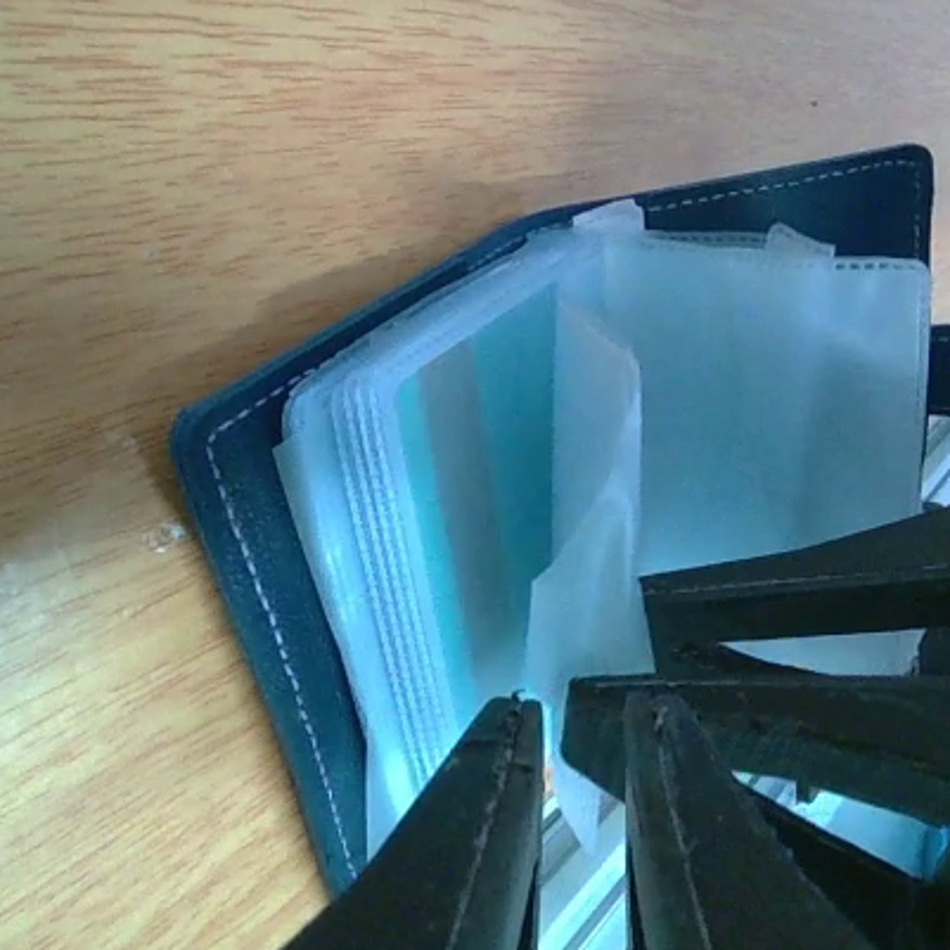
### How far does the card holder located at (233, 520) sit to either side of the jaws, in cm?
Left by 4.5cm

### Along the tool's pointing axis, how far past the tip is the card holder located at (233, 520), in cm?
2.9cm

